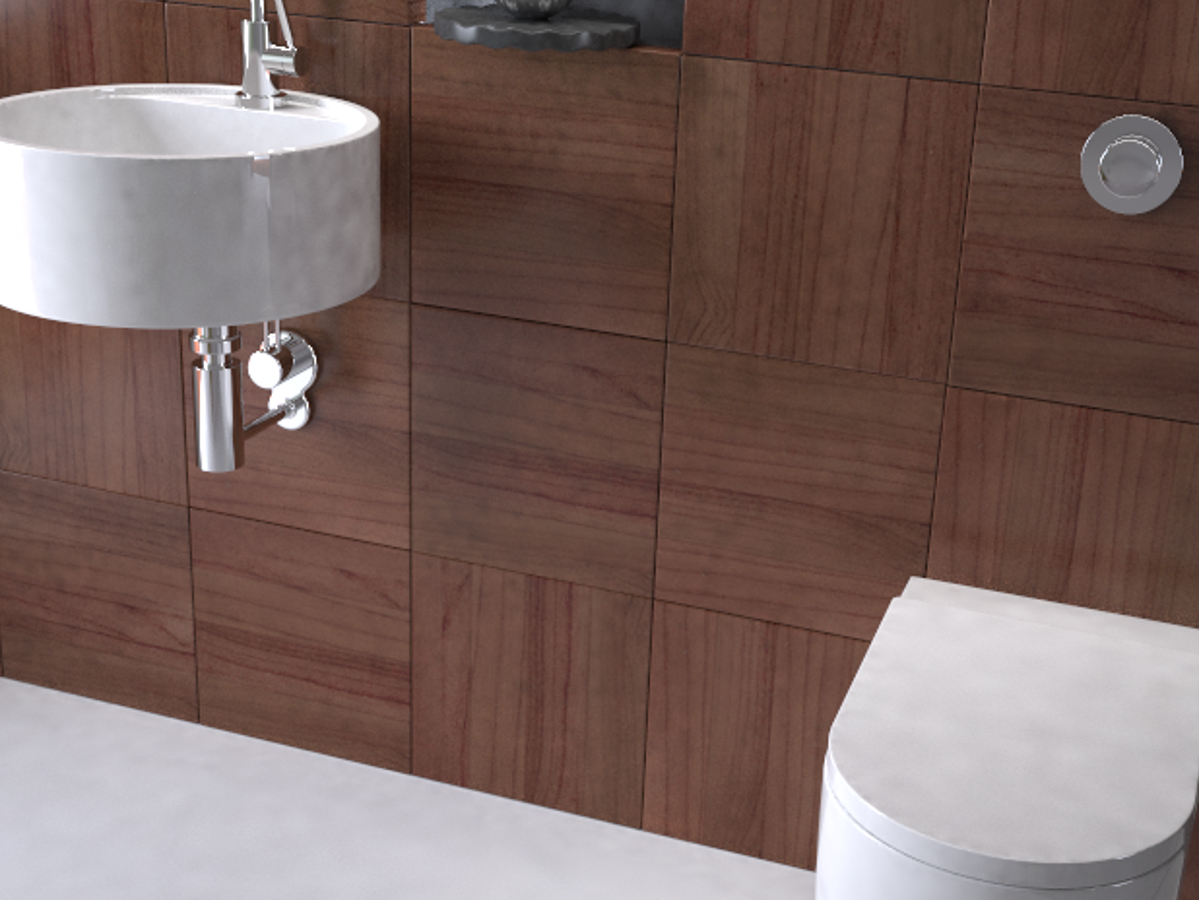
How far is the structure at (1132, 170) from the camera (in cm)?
167.5
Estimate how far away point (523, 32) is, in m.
1.84
